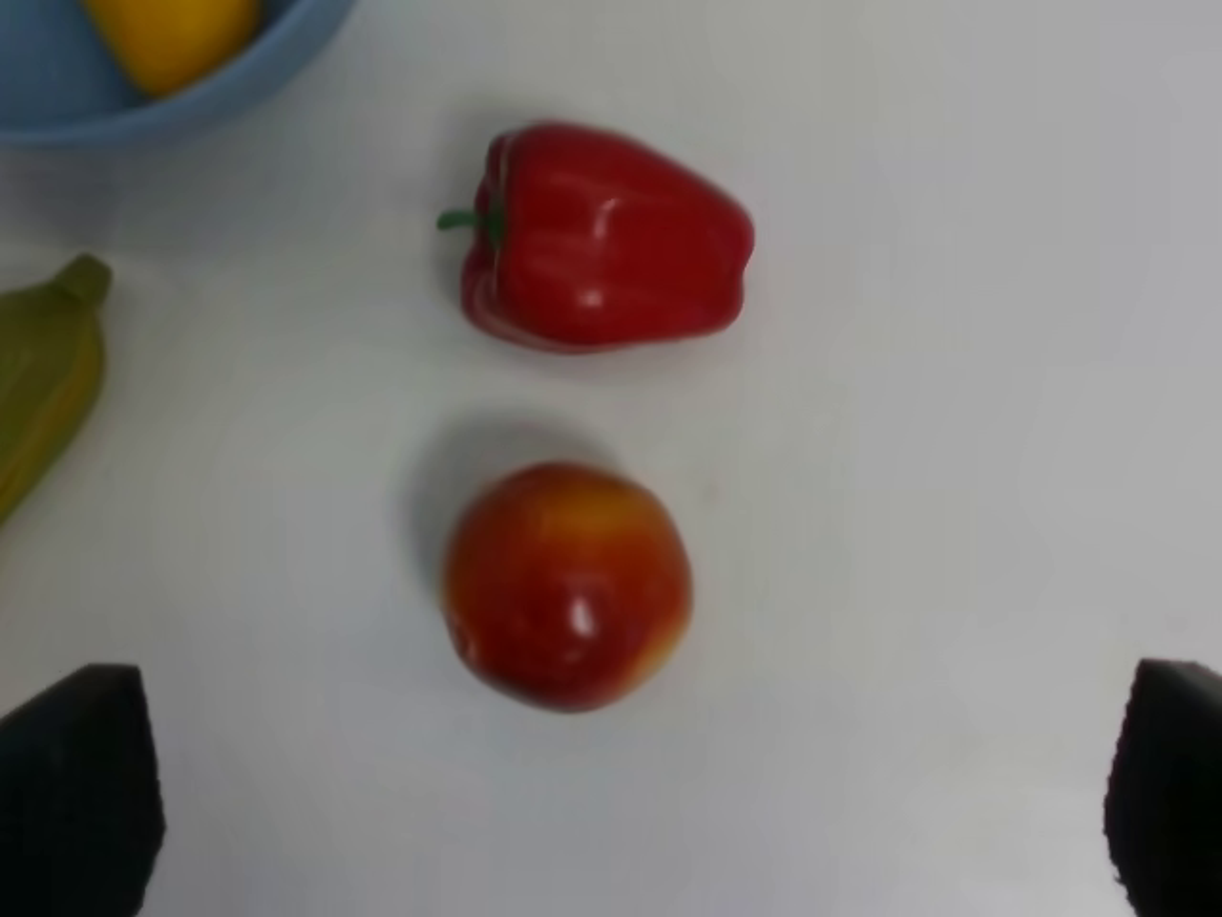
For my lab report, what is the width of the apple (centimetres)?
about 7.4 centimetres
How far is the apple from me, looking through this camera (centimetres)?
about 31.9 centimetres
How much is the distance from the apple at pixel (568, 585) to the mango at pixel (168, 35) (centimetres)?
about 20.2 centimetres
